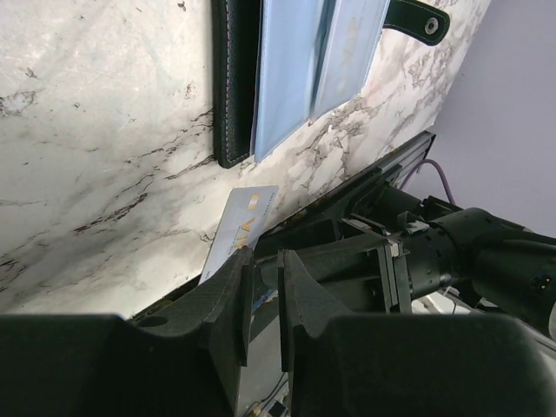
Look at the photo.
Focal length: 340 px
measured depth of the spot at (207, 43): 0.128 m
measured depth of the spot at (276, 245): 0.268 m
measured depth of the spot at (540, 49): 0.556 m
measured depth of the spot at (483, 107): 0.633 m
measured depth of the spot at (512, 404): 0.029 m
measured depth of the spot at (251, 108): 0.158 m
